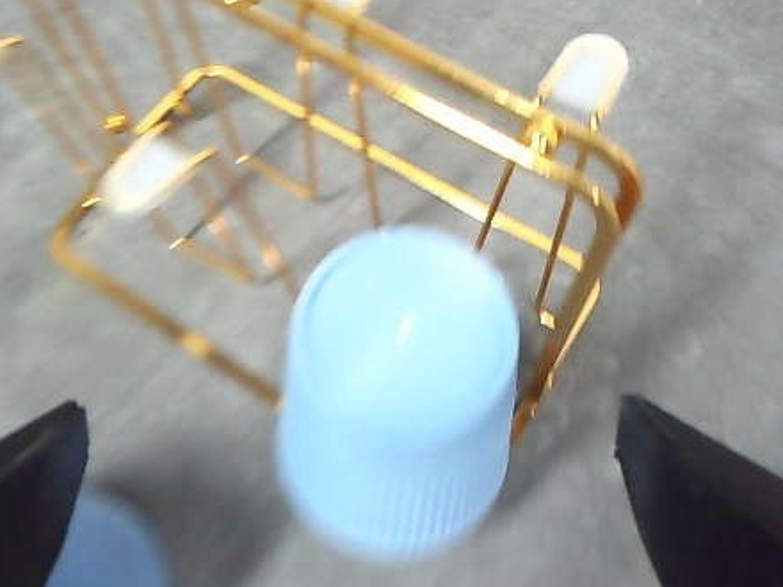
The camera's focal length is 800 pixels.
Determine the axial distance between the fingertips and the blue ribbed cup located at [403, 345]. Use mm. No need to be exact. Just the number.

65

How far should the hand move laterally to line up with the blue ribbed cup located at [403, 345]? Use mm. No need to be exact.

11 right

